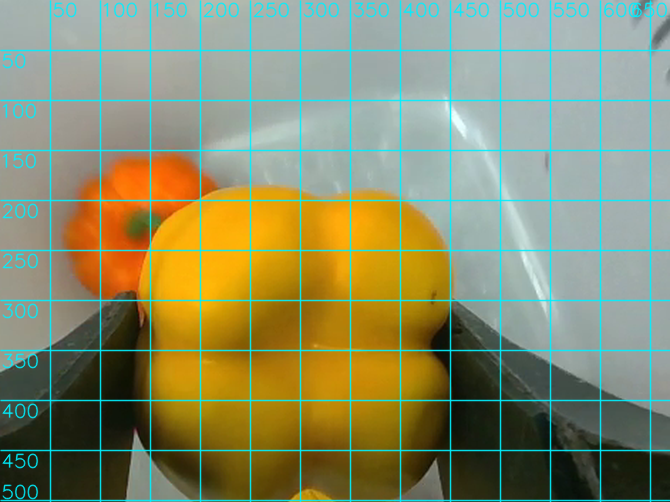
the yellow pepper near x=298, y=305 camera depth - 10.0 centimetres
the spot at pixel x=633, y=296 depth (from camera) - 24.5 centimetres
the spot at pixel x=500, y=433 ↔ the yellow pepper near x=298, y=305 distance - 3.6 centimetres
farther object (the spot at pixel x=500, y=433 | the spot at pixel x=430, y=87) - the spot at pixel x=430, y=87
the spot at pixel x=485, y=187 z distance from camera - 32.2 centimetres
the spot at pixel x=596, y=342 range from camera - 27.8 centimetres
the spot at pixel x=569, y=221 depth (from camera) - 27.9 centimetres
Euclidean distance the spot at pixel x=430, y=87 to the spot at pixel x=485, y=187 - 6.0 centimetres
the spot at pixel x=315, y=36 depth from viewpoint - 29.1 centimetres
